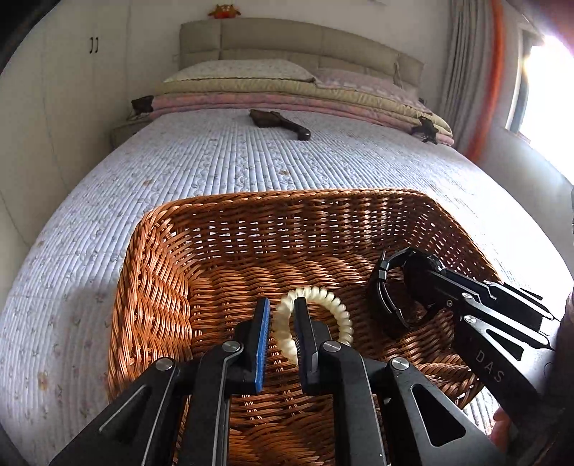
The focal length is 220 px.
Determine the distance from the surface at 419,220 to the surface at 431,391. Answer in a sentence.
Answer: From the surface at 419,220 to the surface at 431,391 it is 0.211 meters.
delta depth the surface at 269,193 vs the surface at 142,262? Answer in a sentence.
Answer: The depth of the surface at 269,193 minus the depth of the surface at 142,262 comes out to 0.059 meters.
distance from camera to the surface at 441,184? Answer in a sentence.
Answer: In camera coordinates, the surface at 441,184 has a depth of 0.441 meters.
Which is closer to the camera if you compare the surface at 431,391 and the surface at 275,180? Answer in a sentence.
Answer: In this photo, of the surface at 431,391 and the surface at 275,180, the one closer to the camera is the surface at 431,391.
